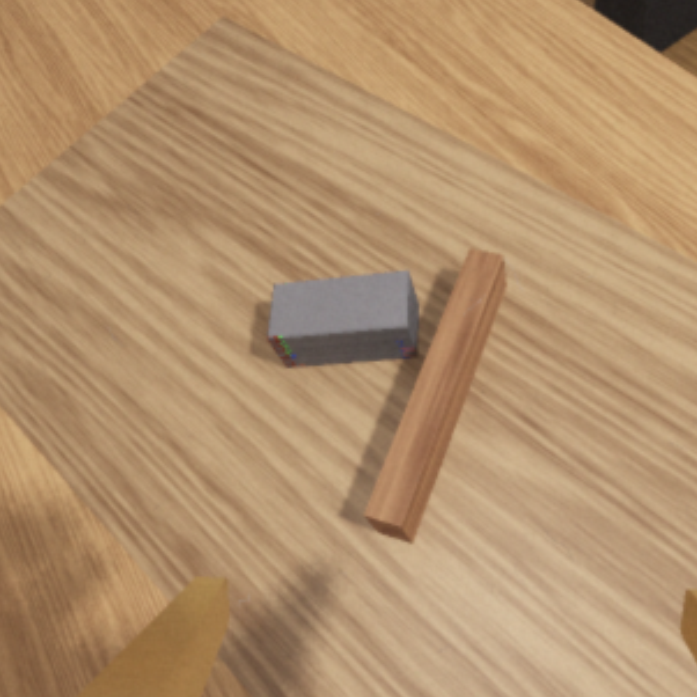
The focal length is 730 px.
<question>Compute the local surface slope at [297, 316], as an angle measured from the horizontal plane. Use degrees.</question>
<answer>0°</answer>
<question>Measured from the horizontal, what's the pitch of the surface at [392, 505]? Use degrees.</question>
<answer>1°</answer>
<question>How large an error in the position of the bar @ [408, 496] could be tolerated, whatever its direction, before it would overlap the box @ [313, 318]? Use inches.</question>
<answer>0.5 inches</answer>
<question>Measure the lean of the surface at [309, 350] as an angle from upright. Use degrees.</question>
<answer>0°</answer>
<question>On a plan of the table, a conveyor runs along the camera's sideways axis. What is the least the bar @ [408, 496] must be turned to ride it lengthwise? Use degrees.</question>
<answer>67°</answer>
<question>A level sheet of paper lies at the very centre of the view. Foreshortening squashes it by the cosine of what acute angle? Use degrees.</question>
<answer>34°</answer>
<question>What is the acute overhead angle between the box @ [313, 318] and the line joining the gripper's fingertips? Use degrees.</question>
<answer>0°</answer>
